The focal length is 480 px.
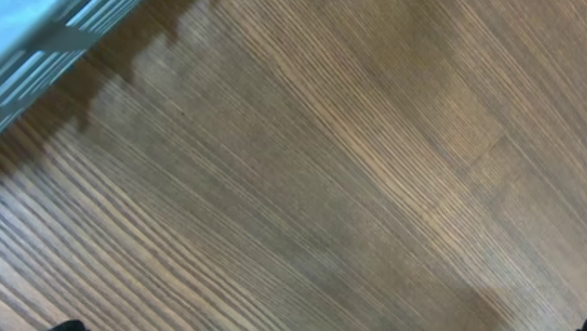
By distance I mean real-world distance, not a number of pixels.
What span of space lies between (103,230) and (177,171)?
2.33 inches

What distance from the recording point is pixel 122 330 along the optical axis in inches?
12.87

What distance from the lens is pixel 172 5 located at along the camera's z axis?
0.306 metres

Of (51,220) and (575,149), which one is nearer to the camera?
(51,220)

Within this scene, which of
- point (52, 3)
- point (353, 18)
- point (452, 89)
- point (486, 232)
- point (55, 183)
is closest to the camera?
point (52, 3)

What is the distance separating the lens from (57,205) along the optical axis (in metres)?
0.309

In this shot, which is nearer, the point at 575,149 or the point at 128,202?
the point at 128,202

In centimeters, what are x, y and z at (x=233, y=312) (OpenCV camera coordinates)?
(-4.1, 10.3, 34.0)

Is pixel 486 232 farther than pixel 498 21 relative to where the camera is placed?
Yes

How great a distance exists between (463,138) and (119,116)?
24.1 centimetres

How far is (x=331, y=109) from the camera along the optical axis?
0.334 metres

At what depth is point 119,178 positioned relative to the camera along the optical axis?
31.4 cm

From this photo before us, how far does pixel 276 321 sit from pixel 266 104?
0.154 m

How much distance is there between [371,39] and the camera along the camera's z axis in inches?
13.09

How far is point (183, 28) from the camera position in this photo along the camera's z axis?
0.309 m

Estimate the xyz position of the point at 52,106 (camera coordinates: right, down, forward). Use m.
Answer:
(-0.143, -0.035, 0.301)

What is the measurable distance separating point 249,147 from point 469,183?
17.1cm

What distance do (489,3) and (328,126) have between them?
153mm

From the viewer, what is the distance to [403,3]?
0.334 metres

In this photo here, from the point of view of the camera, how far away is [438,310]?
37.3cm

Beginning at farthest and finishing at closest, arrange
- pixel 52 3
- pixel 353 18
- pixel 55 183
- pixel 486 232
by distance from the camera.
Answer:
pixel 486 232
pixel 353 18
pixel 55 183
pixel 52 3

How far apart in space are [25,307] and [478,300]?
1.069ft

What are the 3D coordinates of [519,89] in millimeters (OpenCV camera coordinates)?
(176, -59, 361)
